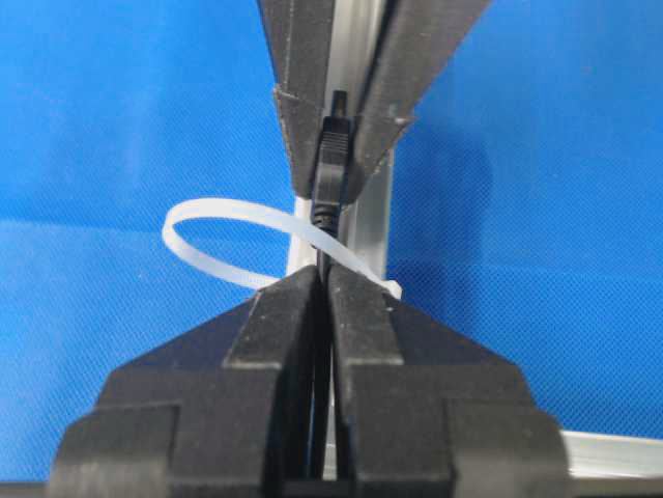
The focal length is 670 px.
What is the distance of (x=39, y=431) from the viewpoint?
206 mm

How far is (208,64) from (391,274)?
4.40 inches

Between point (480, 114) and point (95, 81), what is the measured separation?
0.15 m

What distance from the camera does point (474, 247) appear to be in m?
0.23

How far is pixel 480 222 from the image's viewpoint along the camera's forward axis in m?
0.24

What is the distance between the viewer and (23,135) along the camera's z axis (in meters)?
0.25

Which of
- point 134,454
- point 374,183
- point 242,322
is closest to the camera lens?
point 134,454

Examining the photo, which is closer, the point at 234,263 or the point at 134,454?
the point at 134,454

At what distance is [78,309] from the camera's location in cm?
22.2

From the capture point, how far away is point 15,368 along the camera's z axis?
0.21 m

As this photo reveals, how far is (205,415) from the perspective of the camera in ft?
0.24

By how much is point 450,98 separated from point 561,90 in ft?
0.14

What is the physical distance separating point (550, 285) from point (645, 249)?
0.04m

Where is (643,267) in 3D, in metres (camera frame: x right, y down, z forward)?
(0.109, 0.003, 0.232)

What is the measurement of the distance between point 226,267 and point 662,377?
0.14 metres

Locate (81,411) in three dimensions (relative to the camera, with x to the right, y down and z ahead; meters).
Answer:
(-0.076, 0.047, 0.209)

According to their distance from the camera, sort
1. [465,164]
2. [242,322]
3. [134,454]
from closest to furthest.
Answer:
[134,454] → [242,322] → [465,164]

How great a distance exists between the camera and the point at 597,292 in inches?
8.97

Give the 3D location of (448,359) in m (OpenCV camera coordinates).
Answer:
(0.016, 0.013, 0.089)

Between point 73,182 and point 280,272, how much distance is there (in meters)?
0.08

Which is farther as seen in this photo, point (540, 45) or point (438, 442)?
point (540, 45)

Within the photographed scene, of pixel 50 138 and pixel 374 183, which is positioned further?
pixel 50 138

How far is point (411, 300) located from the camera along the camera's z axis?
0.740ft
